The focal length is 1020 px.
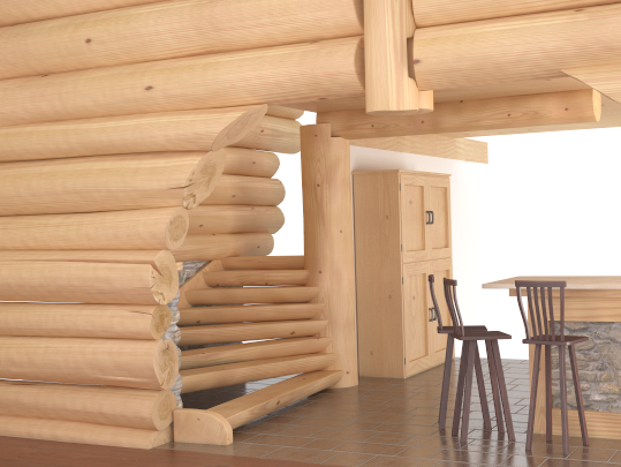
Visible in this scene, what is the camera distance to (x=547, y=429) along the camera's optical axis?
8.31 meters

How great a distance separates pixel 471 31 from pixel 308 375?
16.1ft

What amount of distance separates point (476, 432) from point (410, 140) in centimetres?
591

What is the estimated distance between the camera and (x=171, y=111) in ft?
27.4

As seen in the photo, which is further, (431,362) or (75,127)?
(431,362)

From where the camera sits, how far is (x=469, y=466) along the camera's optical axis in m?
7.53

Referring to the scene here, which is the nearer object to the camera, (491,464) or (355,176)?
(491,464)

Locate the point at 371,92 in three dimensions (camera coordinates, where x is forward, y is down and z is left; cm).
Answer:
(734, -101, -43)

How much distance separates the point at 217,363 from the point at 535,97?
162 inches

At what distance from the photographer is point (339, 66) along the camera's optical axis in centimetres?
753

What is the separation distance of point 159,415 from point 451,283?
8.64 ft

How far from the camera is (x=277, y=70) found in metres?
7.76

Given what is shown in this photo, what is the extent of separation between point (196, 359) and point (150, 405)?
1599mm

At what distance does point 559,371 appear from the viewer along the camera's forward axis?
7933mm

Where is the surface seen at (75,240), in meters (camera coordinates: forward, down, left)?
(8.80, 0.06, 2.04)

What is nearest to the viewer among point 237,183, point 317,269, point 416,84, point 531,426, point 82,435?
point 416,84

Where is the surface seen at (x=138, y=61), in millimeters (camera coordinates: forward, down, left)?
(8517, -1441, 1442)

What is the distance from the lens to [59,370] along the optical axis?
874cm

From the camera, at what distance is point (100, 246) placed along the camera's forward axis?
28.6 feet

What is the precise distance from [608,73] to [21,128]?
5043mm

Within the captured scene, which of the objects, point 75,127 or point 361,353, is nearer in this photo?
point 75,127

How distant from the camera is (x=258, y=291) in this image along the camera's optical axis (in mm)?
11195

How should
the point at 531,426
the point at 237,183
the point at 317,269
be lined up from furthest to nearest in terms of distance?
the point at 237,183, the point at 317,269, the point at 531,426
